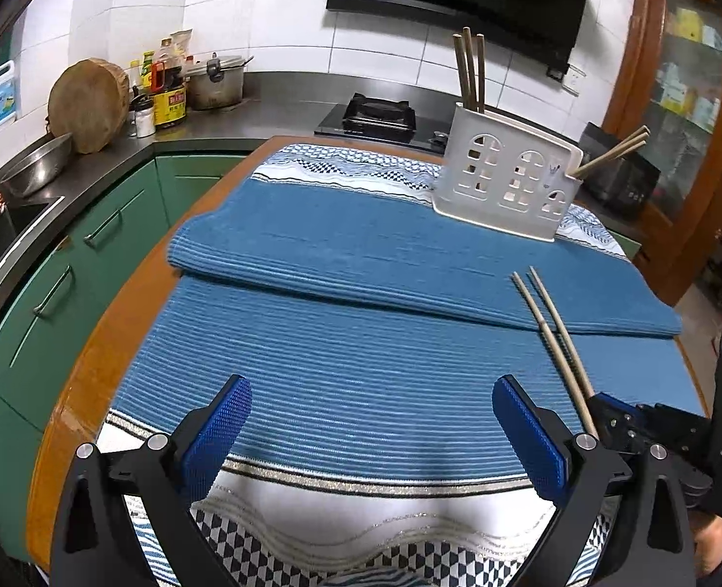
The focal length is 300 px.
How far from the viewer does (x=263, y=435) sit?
0.165 metres

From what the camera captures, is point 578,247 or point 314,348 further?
point 578,247

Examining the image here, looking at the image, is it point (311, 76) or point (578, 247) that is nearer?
point (578, 247)

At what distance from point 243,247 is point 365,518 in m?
0.233

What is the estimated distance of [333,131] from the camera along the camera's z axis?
2.121 feet

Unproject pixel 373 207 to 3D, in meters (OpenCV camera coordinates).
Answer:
(0.014, -0.105, 0.357)

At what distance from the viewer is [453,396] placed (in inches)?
7.92

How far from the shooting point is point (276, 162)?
41.9 centimetres

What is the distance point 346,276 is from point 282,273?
5.4 cm

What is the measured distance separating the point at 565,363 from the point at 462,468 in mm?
139

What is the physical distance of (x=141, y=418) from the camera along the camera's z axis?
0.497 feet

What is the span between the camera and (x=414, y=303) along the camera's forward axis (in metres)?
0.246

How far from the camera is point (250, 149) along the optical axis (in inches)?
23.84

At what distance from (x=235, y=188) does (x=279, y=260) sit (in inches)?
7.16

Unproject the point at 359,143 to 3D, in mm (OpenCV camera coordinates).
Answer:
(-5, -312, 570)

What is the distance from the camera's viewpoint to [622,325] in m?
0.260

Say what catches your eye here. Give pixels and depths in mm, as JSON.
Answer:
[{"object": "patterned cloth", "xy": [370, 529], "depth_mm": 132}]

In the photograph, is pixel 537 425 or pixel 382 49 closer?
pixel 537 425
